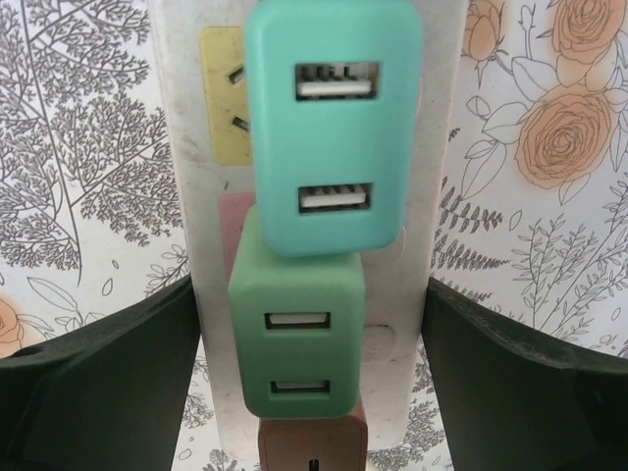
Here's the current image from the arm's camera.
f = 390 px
**Question:** Tearing strips off a print of this image starting at its bottom, which of the darker block at pixel (x=312, y=450) or the teal adapter at pixel (x=334, y=129) is torn away first?
**Answer:** The darker block

**Question:** If the robot collected items in top-down order as shown in the photo, which of the darker block at pixel (x=312, y=450) or the green adapter at pixel (x=296, y=343) would be collected earlier?
**Answer:** The green adapter

